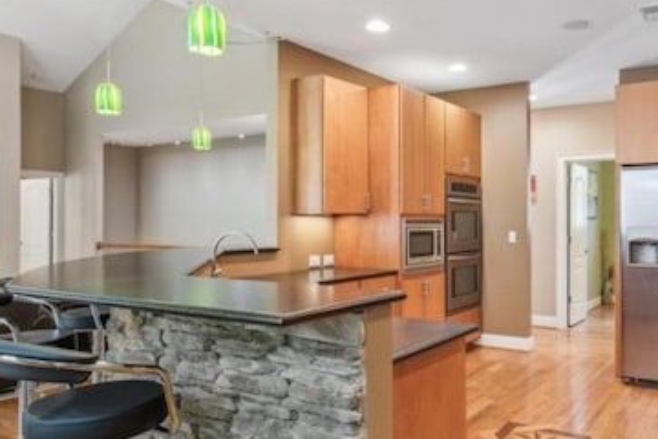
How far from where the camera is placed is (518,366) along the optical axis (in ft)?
16.4

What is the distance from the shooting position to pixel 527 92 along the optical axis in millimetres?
5713

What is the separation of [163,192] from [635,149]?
762 cm

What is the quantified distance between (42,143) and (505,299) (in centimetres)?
708

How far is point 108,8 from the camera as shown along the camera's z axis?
790cm

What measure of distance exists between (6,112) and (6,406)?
4.81 metres

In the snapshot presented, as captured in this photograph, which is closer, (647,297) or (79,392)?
(79,392)

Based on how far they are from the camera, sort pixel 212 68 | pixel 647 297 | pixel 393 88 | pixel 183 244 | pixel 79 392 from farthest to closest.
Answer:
pixel 183 244 → pixel 212 68 → pixel 393 88 → pixel 647 297 → pixel 79 392

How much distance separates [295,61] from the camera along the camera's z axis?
4807 millimetres

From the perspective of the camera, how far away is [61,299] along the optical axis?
72.1 inches

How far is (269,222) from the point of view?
470 centimetres

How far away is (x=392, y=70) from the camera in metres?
5.50

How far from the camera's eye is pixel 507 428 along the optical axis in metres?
3.49

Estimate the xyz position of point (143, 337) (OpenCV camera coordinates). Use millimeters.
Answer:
(-652, 429, 2186)

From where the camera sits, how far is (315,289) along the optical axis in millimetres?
1751

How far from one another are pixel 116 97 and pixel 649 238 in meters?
4.24

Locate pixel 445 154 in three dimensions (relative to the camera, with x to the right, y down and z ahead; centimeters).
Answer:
(114, -63, 540)

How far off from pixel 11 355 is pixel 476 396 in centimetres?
332

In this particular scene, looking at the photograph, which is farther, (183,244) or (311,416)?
(183,244)

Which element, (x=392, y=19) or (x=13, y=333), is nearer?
(x=13, y=333)

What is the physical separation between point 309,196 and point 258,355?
2.99 meters

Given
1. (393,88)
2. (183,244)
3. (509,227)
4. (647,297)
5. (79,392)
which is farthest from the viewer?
(183,244)

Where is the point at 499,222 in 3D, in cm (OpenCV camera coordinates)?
(184, 3, 588)
